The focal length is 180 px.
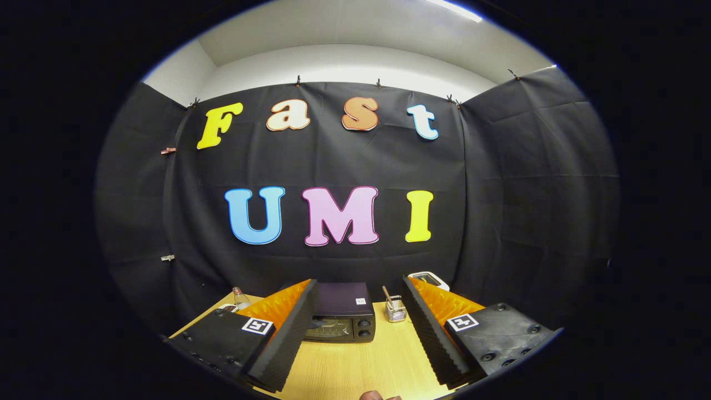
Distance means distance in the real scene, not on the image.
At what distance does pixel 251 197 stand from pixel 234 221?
16.8 cm

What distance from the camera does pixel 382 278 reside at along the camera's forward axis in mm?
792

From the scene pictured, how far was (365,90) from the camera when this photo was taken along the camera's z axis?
766 mm

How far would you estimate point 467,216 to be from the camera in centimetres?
84.9

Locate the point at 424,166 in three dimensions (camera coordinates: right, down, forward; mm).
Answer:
(309, -204, 818)

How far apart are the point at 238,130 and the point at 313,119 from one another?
1.293 feet

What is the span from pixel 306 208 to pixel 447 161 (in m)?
0.75

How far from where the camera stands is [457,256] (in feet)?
2.82

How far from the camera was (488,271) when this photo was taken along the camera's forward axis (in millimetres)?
739

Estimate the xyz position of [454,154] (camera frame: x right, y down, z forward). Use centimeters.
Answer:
(51.4, -30.2, 85.0)

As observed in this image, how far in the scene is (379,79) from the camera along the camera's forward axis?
772mm

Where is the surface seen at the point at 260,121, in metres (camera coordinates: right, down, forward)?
(-0.490, -0.453, 0.683)

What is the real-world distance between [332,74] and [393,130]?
539mm

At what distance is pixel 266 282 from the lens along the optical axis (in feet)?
2.30

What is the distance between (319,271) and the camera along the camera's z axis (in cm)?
74.4

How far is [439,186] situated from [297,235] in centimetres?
72.0

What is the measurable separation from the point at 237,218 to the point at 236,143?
41.3 centimetres

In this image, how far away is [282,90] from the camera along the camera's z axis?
69.3 cm
